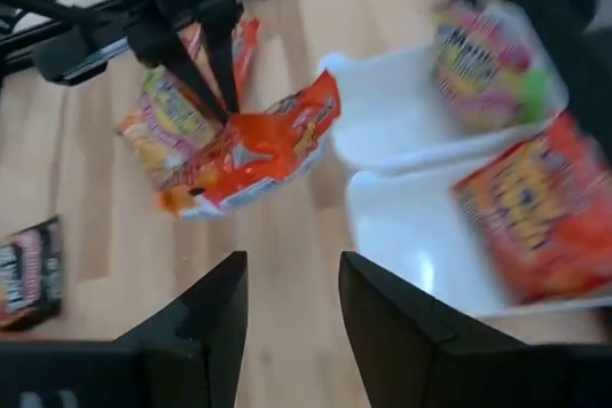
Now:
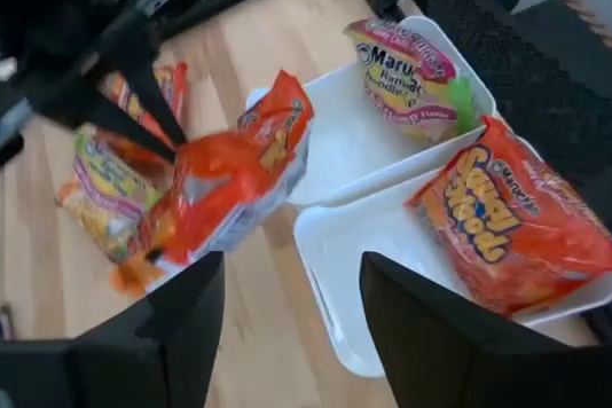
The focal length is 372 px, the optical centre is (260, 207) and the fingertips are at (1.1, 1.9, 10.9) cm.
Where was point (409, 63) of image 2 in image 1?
[487, 51]
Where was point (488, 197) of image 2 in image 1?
[538, 189]
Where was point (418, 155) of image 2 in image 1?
[478, 139]
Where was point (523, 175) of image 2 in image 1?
[578, 172]
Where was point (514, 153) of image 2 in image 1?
[574, 149]
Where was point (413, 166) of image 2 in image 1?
[469, 150]
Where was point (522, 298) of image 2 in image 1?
[550, 286]
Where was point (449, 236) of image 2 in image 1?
[490, 221]
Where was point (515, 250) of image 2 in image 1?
[554, 241]
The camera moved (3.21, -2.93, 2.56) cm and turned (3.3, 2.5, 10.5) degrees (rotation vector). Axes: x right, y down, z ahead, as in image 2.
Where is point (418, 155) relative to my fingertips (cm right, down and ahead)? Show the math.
Same point in image 1: (478, 139)
Lens distortion: small
Corrected for the turn = (478, 139) rotated by (-3.3, -2.5, -10.5) degrees = (441, 126)
Parallax in y = 126 - 155 = -29 px
Pixels from centre = 126 - 207 = -81 px
Depth = (focal length * move down - pixels from centre * move ahead) / parallax = (372 * (-2.93) - (-81) * 2.56) / (-29) = (-1089.96 - (-207.36)) / (-29) = -882.6 / (-29) = 30.4 cm
Right of the camera = (x - centre x) * depth / focal length = (418 - 260) * 30.4 / 372 = 12.9 cm
Down from the camera = (y - centre y) * depth / focal length = (155 - 207) * 30.4 / 372 = -4.2 cm
From the fingertips = (right, down, depth) - fingertips = (12.9, -4.2, 30.4) - (1.1, 1.9, 10.9) = (11.8, -6.1, 19.5) cm
Is that point where the fingertips would close? no
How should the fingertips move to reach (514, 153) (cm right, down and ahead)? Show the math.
Same point in image 1: (574, 149)
Lens distortion: small
Corrected for the turn = (574, 149) rotated by (-3.3, -2.5, -10.5) degrees = (531, 120)
Parallax in y = 120 - 153 = -33 px
Pixels from centre = 120 - 207 = -87 px
Depth = (focal length * move down - pixels from centre * move ahead) / parallax = (372 * (-2.93) - (-87) * 2.56) / (-33) = (-1089.96 - (-222.72)) / (-33) = -867.24 / (-33) = 26.3 cm
Right of the camera ≈ 18.2 cm
Down from the camera ≈ -3.9 cm
From the fingertips = (right, down, depth) - fingertips = (18.2, -3.9, 26.3) - (1.1, 1.9, 10.9) = (17.1, -5.8, 15.4) cm
Is that point where the fingertips would close? no
